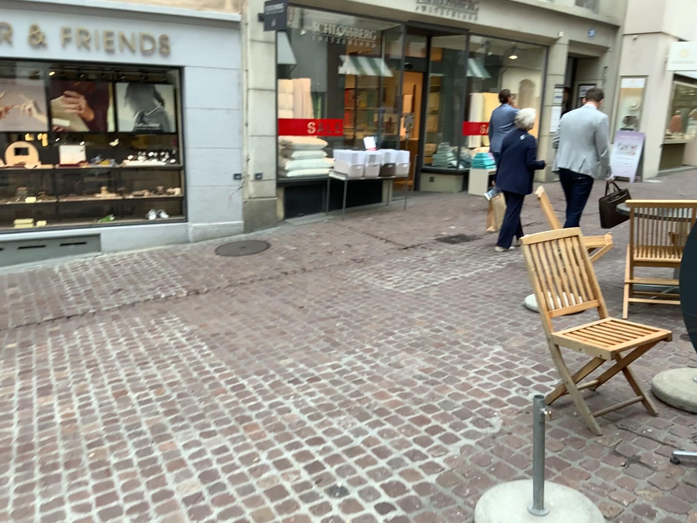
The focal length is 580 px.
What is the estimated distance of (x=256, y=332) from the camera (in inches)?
177

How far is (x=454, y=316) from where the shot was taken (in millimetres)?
4570

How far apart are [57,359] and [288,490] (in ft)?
8.30

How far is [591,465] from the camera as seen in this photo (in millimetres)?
2488

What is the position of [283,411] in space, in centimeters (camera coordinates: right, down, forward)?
(-33, 82, 319)

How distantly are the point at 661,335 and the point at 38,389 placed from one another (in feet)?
11.9

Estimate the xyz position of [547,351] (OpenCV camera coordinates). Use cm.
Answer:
(133, 58, 378)

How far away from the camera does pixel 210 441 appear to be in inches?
115

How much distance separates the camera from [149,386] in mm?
3631

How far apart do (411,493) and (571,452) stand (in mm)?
773

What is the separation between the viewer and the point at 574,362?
11.6ft

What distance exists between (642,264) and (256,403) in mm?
2992

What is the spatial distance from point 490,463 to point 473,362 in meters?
1.14

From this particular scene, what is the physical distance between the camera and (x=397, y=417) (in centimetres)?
304

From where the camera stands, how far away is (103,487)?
2592 mm

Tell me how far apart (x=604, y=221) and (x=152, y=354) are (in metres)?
3.51

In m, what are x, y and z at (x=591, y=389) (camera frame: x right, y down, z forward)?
(1.32, 0.68, 3.09)

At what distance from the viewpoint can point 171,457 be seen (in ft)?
9.15
